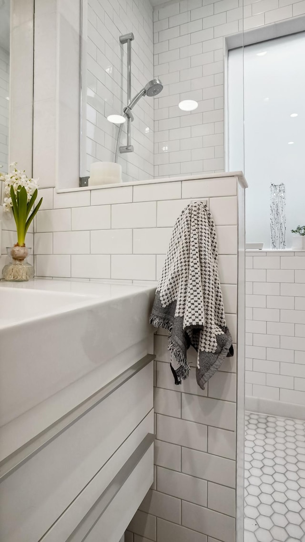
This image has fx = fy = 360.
How long is the chrome shower bracket?
1: 36 cm 2: 21 cm 3: 61 cm 4: 12 cm

3: 61 cm

What's the depth of the shower hose in this frame?
1: 181 cm 2: 256 cm

1: 181 cm

